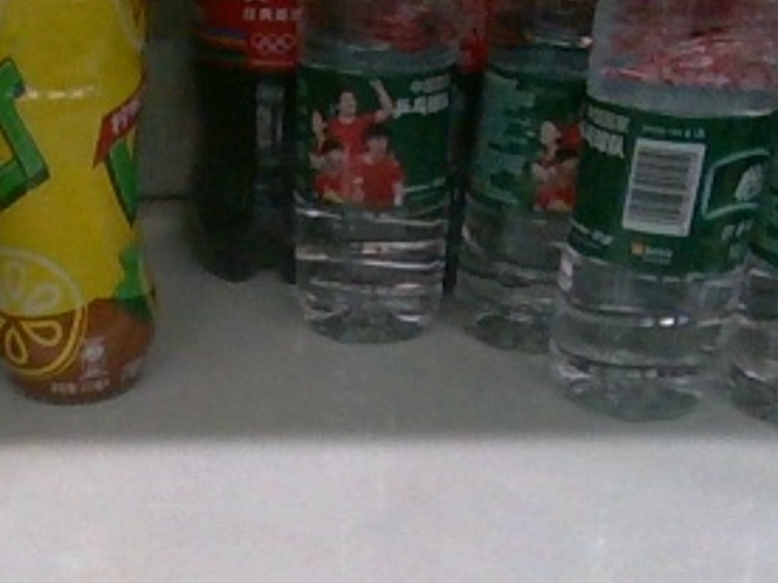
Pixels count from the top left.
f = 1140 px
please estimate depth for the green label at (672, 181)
That's 37.7 centimetres.

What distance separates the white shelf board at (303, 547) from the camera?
I'd estimate 35.9 centimetres.

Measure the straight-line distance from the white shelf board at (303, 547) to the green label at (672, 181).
I get 17.4 centimetres.

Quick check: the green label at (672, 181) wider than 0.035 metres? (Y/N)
Y

